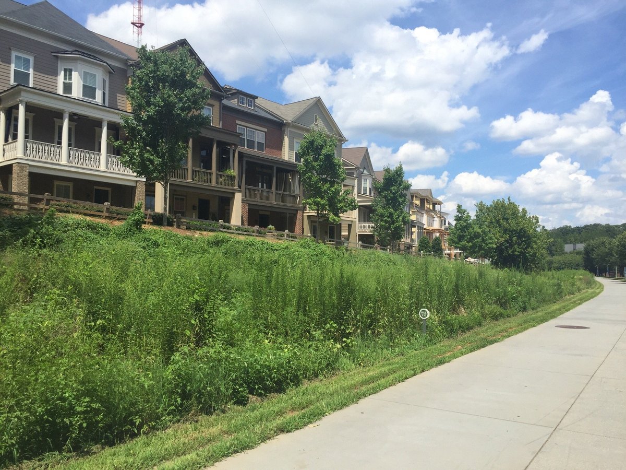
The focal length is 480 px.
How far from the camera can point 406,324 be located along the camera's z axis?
11.9 m

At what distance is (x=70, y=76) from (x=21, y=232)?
15.6 m

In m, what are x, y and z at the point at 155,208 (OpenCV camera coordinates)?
(-9.29, -1.58, 28.33)

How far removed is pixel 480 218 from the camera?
58.3 meters

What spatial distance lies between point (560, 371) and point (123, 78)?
2716 centimetres

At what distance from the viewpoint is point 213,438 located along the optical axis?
5164 millimetres

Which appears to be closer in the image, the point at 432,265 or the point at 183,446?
the point at 183,446

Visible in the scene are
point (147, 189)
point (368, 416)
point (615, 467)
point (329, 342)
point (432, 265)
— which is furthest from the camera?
point (147, 189)

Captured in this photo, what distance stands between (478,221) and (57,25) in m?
47.1

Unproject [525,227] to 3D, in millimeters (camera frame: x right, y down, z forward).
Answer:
(23640, -843, 53625)

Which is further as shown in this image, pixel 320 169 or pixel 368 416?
pixel 320 169

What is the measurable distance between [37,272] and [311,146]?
2622 cm

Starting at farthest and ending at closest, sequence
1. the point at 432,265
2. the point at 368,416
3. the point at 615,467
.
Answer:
the point at 432,265 > the point at 368,416 > the point at 615,467

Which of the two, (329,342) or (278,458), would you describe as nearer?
(278,458)

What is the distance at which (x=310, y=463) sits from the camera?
463 cm

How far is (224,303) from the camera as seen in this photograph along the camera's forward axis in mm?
8156

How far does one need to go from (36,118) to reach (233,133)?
37.1 ft

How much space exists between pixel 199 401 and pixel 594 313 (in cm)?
1961

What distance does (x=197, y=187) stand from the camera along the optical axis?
29.9 m

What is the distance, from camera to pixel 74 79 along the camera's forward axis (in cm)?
2519

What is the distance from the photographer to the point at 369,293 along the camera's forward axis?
35.3 feet

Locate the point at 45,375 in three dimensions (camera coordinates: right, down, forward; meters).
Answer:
(-2.69, 1.41, 4.84)

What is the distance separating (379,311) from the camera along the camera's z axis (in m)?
11.1
